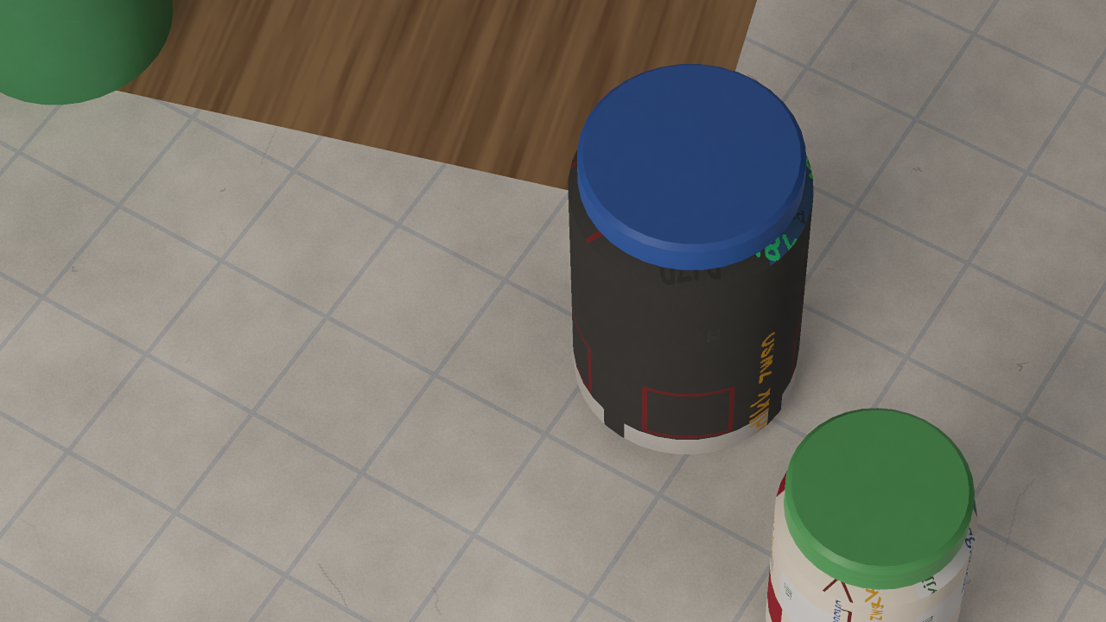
estimated depth of the jar near (x=689, y=257) - 0.987 m
the spot at (x=736, y=419) distance from lens - 1.080 m
the spot at (x=416, y=568) z-depth - 1.080 m
